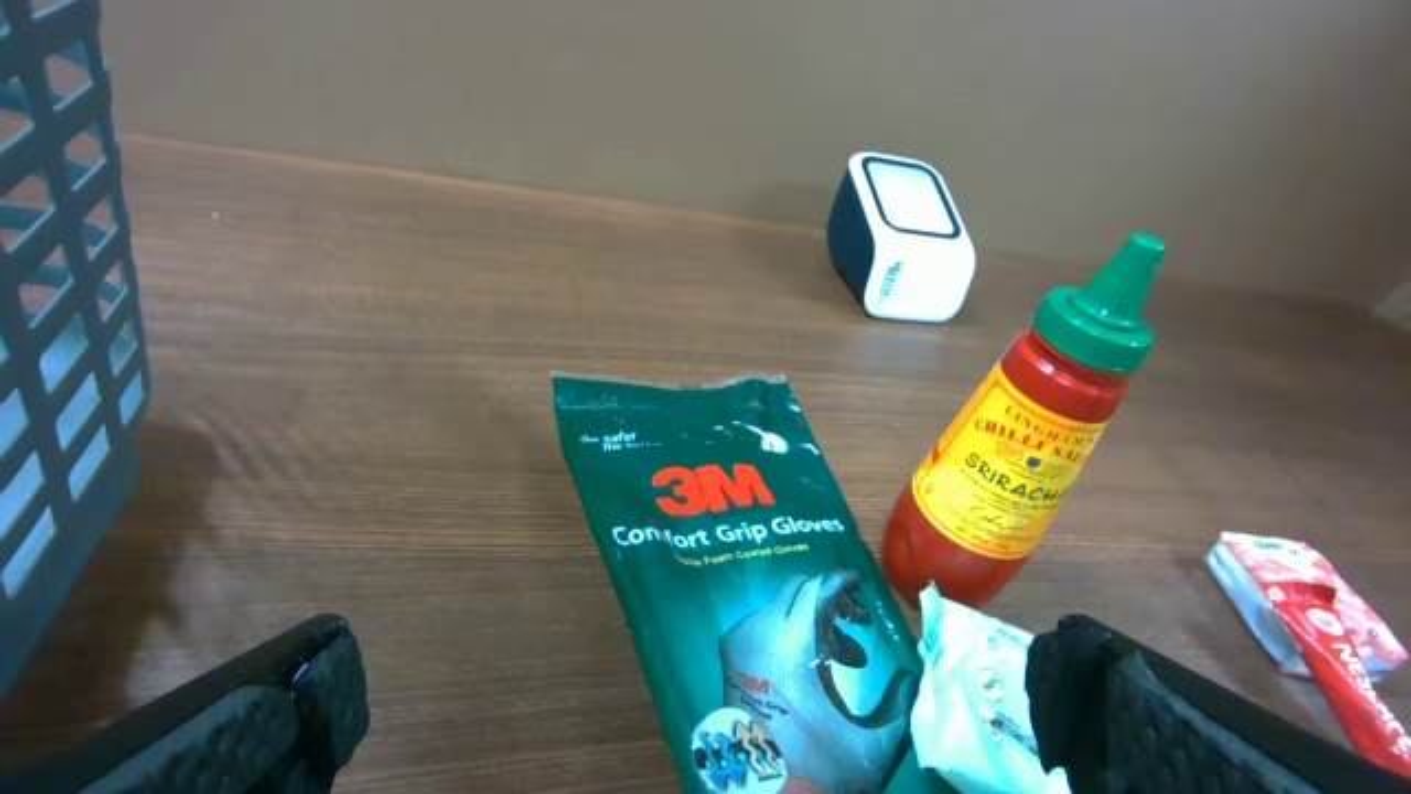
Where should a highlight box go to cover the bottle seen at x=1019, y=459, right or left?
Right
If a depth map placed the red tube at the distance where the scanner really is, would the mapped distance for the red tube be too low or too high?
Too high
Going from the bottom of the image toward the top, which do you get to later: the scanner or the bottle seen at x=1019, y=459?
The scanner
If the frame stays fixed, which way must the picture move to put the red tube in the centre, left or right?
Left
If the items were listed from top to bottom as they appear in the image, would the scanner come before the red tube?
Yes
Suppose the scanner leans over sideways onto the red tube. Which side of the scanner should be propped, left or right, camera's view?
Right
